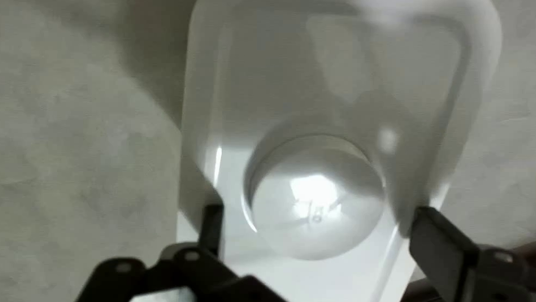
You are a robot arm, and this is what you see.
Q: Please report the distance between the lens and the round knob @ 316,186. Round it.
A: Roughly 15 centimeters.
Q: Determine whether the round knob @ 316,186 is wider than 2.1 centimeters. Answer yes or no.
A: Yes.
